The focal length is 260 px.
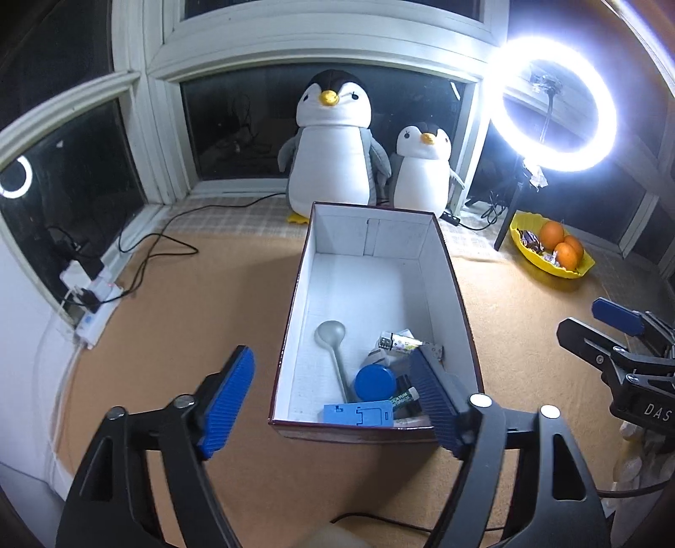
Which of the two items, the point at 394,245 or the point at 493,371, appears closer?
the point at 493,371

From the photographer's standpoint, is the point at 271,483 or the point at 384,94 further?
the point at 384,94

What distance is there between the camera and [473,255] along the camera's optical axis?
46.7 centimetres

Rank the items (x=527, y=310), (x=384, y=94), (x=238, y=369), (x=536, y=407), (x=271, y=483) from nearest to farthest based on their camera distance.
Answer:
(x=238, y=369) → (x=271, y=483) → (x=536, y=407) → (x=527, y=310) → (x=384, y=94)

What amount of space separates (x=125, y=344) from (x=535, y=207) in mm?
979

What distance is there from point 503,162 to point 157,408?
79.2cm

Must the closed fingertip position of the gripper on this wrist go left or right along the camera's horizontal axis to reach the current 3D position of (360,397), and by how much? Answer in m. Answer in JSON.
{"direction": "right", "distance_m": 0.032}

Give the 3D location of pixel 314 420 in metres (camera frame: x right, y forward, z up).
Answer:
(-0.020, 0.265, -0.160)

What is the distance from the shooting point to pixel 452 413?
67mm

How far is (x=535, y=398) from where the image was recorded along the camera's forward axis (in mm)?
266

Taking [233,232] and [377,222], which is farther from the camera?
[233,232]

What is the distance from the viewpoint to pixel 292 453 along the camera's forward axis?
238 mm

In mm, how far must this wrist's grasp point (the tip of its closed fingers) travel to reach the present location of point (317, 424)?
91

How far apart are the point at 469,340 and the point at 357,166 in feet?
1.13

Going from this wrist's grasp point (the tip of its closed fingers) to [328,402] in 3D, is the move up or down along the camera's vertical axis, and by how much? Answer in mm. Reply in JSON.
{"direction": "down", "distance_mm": 109}

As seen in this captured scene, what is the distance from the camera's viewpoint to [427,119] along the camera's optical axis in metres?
0.45

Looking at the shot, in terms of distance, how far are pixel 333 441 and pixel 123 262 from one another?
52.5 cm

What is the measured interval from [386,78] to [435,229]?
33.6cm

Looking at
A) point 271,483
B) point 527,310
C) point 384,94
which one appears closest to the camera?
point 271,483

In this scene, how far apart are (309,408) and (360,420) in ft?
0.21

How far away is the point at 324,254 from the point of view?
448 mm

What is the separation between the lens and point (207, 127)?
49.7cm

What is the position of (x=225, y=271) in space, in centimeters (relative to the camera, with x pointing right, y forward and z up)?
(-18.4, 41.8, 1.6)

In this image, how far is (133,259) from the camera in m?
0.43

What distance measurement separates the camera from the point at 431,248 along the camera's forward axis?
0.38 metres

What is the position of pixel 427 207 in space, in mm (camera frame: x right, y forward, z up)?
(186, 474, 145)

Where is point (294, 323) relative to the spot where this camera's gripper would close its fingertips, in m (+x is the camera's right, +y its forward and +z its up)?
(-0.042, 0.150, -0.012)
